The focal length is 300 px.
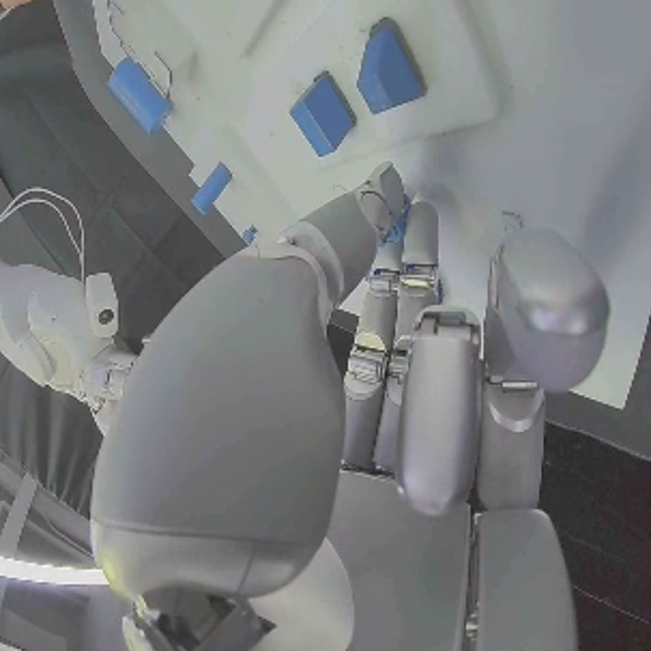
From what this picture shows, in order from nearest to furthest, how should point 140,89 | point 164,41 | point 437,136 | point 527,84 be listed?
point 527,84 → point 437,136 → point 164,41 → point 140,89

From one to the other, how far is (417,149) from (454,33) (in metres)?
0.051

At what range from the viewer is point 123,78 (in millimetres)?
189

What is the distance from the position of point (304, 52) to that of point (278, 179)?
0.364 ft

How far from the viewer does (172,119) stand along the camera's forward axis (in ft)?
0.828

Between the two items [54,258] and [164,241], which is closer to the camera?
[54,258]

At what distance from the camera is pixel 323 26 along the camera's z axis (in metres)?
0.085

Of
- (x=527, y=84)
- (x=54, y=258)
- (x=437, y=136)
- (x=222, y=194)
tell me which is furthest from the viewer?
(x=54, y=258)

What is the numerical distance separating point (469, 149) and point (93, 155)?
1.525 meters

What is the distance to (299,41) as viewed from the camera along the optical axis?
3.77 inches

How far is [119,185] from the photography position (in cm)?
107.6

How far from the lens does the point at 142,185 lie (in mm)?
1145

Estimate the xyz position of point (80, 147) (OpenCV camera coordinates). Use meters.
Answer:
(-1.114, -0.630, 0.937)

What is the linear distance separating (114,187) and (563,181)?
151.3cm

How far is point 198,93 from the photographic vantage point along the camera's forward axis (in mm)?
183

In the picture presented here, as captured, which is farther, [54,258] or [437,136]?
[54,258]

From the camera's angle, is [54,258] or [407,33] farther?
[54,258]

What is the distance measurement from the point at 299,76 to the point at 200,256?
56.32 inches

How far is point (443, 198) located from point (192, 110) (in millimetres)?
218

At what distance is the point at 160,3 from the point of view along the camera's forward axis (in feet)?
0.389

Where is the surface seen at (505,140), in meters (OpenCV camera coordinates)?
(0.064, -0.051, 0.083)

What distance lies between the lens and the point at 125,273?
1.157m

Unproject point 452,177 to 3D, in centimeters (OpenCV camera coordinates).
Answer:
(5.5, -5.0, 11.2)
